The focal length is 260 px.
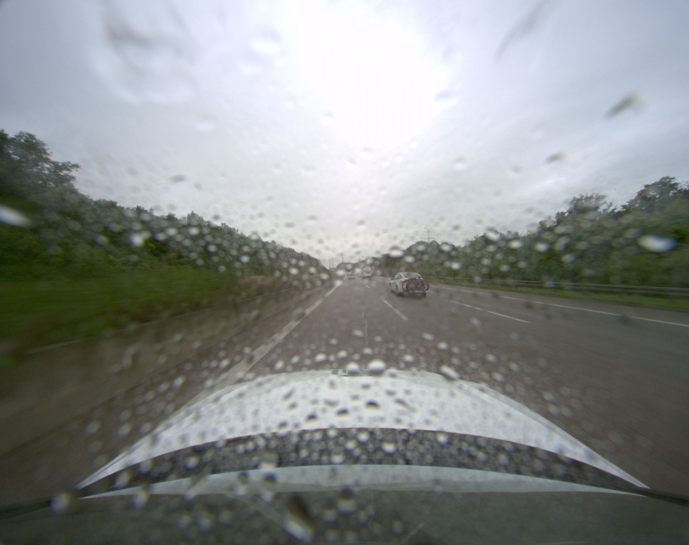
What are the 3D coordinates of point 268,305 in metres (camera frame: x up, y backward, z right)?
(-1.22, -9.25, -2.91)

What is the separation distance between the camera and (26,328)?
8.17 feet

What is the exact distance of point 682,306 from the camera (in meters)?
9.78

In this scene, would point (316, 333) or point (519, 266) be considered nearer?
point (316, 333)

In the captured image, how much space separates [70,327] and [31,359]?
57 centimetres

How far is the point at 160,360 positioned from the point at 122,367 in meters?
0.66

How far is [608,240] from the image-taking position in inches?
672

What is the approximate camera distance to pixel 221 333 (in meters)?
5.82

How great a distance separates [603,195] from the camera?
58384 mm

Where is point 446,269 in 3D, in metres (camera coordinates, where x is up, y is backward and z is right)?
(0.21, -48.25, 18.12)

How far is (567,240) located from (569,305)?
1231cm

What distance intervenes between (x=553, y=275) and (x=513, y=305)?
11.8m

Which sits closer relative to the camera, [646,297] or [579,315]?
[579,315]

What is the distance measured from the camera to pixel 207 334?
17.8 ft

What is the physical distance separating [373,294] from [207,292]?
13.4 m

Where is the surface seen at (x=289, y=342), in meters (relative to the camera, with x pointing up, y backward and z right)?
(-1.65, -6.07, -1.42)

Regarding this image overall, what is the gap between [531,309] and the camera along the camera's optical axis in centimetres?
1064

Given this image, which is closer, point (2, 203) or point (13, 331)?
point (13, 331)

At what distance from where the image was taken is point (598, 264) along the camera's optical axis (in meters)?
17.8

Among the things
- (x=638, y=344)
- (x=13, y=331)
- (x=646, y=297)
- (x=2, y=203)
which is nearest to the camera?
(x=13, y=331)

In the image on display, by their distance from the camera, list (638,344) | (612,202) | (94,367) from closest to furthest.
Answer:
(94,367), (638,344), (612,202)

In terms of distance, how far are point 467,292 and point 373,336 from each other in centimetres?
1674

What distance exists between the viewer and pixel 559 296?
15.3 metres
